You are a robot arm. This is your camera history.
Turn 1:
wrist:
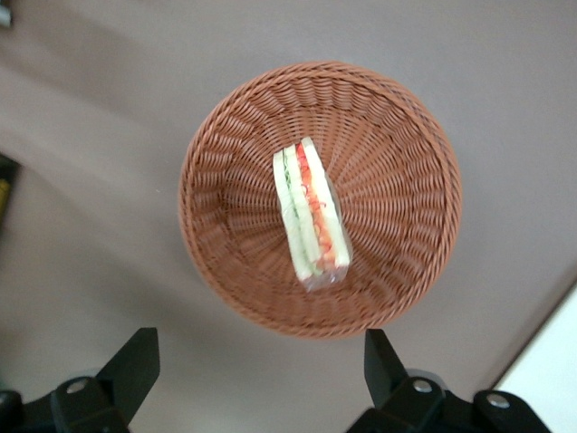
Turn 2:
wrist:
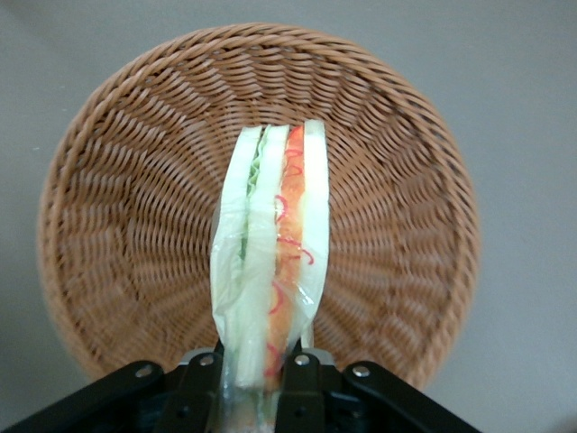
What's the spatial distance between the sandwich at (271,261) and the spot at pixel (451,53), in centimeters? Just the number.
24.6
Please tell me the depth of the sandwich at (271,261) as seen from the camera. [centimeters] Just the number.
13.2
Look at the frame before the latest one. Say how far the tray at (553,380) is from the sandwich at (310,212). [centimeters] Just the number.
39.6
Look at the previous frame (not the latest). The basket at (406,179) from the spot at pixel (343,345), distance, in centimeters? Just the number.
22.7
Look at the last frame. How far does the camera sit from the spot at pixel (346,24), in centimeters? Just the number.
27.2
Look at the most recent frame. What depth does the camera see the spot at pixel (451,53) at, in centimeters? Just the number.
27.5
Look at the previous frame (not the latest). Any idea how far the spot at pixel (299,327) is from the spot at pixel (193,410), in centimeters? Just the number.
23.4
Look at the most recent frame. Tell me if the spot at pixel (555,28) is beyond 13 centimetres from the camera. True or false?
True.
